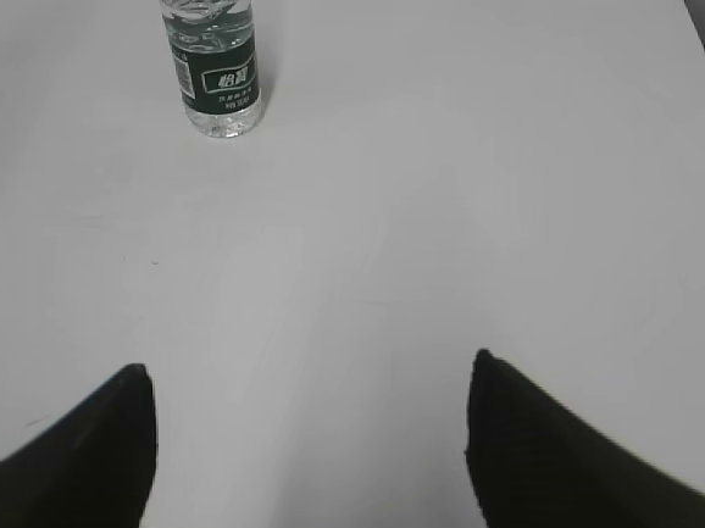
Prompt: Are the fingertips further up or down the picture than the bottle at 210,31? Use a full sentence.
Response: In the picture, the fingertips appear further down.

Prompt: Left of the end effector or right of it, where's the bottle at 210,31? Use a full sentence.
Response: Relative to my fingers, the bottle at 210,31 is on my left.

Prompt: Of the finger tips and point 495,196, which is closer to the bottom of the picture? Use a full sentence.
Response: The finger tips are nearer the bottom of the picture than point 495,196.

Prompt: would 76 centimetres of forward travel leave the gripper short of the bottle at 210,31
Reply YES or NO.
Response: NO

